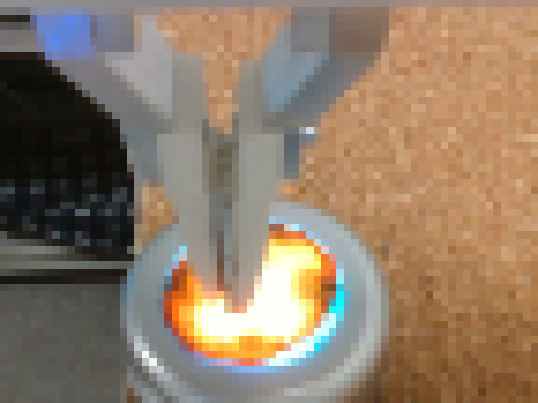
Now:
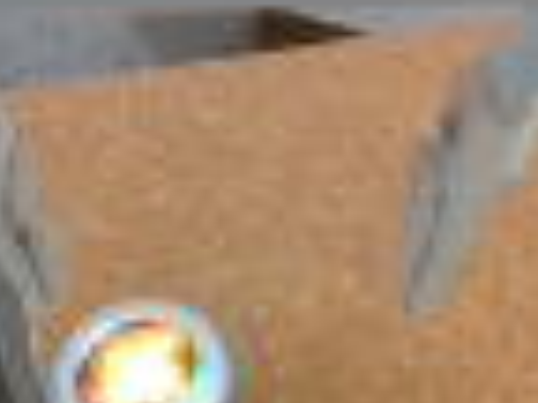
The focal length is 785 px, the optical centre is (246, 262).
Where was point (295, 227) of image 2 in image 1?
[509, 158]
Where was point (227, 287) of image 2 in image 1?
[400, 220]
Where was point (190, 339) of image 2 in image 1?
[333, 265]
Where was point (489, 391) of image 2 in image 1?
out of view
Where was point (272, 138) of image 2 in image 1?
[497, 43]
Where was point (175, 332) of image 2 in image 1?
[314, 250]
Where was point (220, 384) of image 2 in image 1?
[365, 336]
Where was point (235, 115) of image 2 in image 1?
[451, 11]
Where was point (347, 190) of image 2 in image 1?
out of view
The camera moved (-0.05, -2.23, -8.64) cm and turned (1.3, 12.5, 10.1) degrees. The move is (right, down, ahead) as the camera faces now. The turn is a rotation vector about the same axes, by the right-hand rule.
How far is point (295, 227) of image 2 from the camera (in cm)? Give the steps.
Match in image 1: (509, 158)
Lens distortion: small
With the camera's turn undone = (509, 158) rotated by (-1.3, -12.5, -10.1) degrees = (310, 153)
Parallax in y = 153 - 227 = -74 px
Pixels from centre = 153 - 262 = -109 px
Depth = (focal length · move down - pixels from centre · move ahead) / parallax = (785 · (-2.23) - (-109) · (-8.64)) / (-74) = (-1750.55 - 941.76) / (-74) = -2692.31 / (-74) = 36.4 cm
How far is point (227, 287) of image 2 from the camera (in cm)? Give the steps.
Match in image 1: (400, 220)
Lens distortion: small
With the camera's turn undone = (400, 220) rotated by (-1.3, -12.5, -10.1) degrees = (220, 227)
Parallax in y = 227 - 287 = -60 px
Pixels from centre = 227 - 262 = -35 px
Depth = (focal length · move down - pixels from centre · move ahead) / parallax = (785 · (-2.23) - (-35) · (-8.64)) / (-60) = (-1750.55 - 302.4) / (-60) = -2052.95 / (-60) = 34.2 cm
